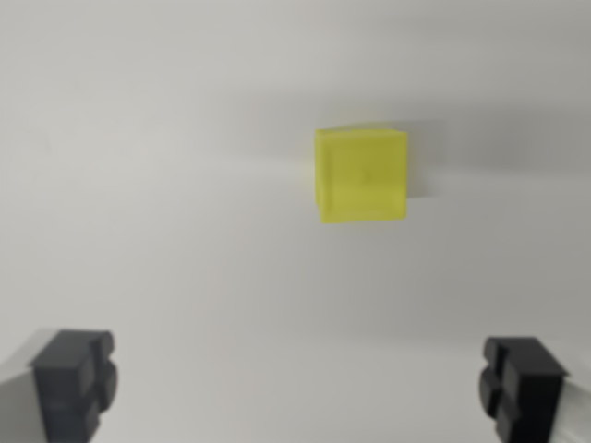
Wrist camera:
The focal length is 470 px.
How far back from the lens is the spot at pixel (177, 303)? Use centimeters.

Close to 36.5 cm.

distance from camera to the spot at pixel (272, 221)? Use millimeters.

I'd estimate 349 mm.

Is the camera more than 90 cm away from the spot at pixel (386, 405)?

no

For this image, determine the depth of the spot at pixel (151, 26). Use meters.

Around 0.314 m.

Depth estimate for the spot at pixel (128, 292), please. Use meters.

It's about 0.362 m away.

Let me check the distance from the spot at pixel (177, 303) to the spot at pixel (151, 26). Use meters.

Roughly 0.200 m in a straight line.

